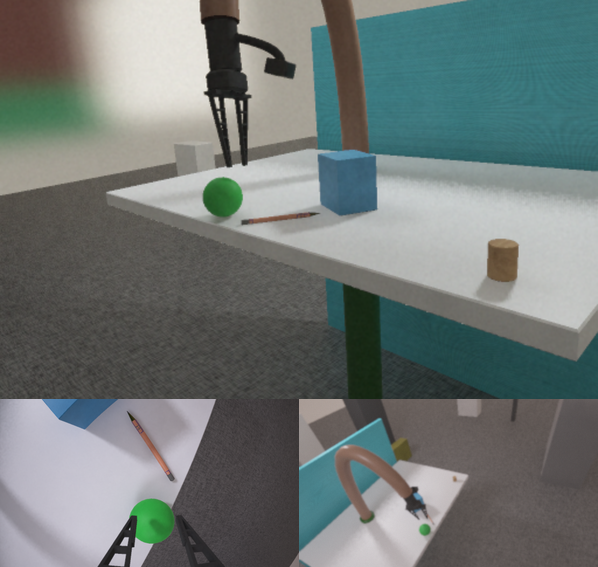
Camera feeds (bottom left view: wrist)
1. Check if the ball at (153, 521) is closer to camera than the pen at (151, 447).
Yes
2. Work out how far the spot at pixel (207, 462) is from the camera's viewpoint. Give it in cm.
91.8 centimetres.
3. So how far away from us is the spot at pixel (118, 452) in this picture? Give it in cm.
It's roughly 20.9 centimetres from the lens.
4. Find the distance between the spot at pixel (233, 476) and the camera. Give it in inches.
38.5 inches, roughly.
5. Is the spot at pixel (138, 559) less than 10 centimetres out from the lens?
No
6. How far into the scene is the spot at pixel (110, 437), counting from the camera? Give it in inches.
7.9 inches.
